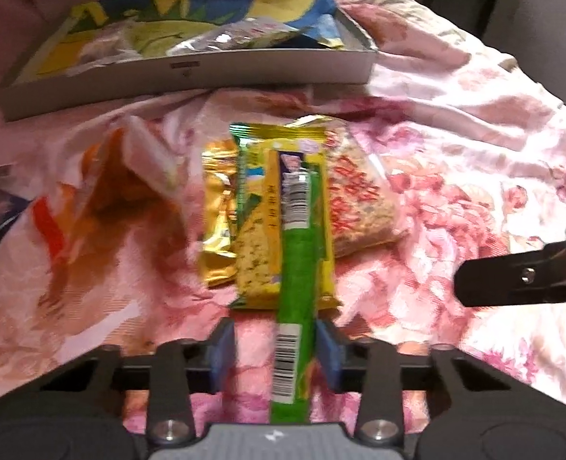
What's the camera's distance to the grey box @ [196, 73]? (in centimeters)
Its depth is about 26.7 cm.

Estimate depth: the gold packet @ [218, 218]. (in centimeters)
The camera is 20.4 cm from the gold packet @ [218, 218].

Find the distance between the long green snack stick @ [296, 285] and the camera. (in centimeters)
Approximately 15.4 cm.

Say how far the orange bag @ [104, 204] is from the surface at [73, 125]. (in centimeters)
It comes to 10.6 cm.

